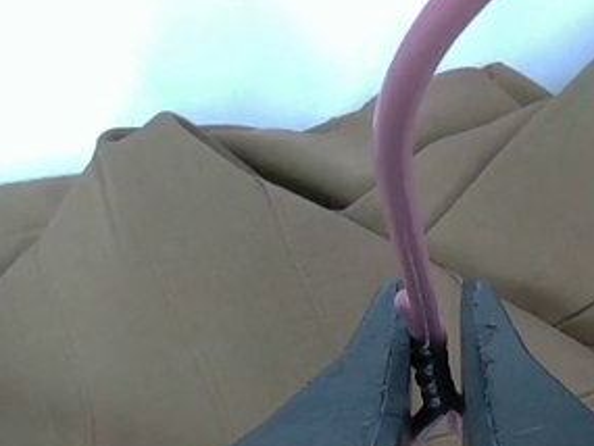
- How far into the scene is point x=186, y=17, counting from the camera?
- about 39.8 cm
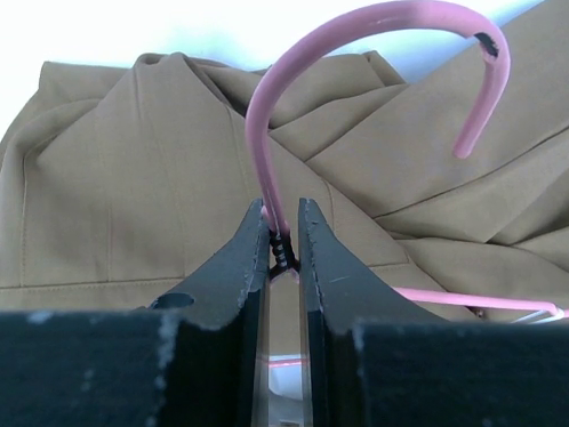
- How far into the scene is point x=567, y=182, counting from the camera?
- about 27.5 cm
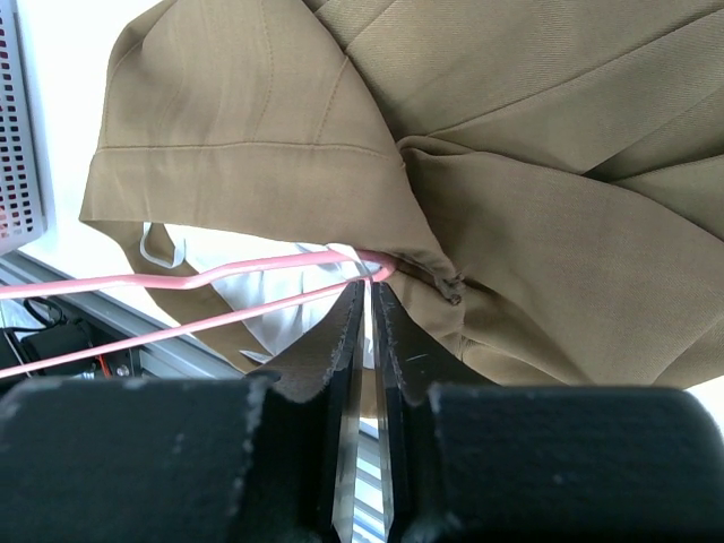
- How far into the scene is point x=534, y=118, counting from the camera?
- about 17.8 cm
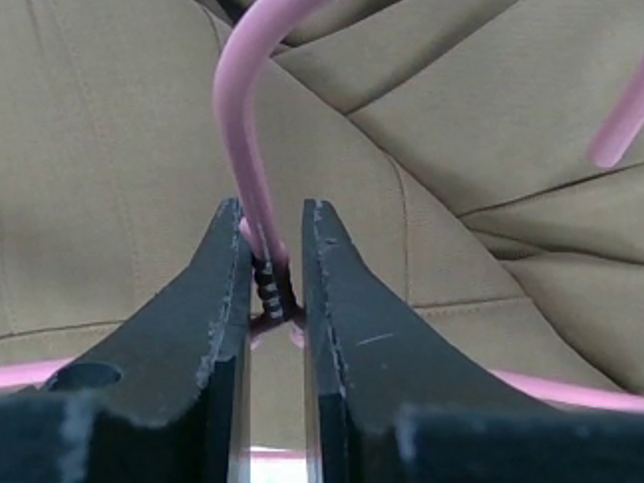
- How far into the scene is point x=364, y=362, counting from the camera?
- about 7.8 cm
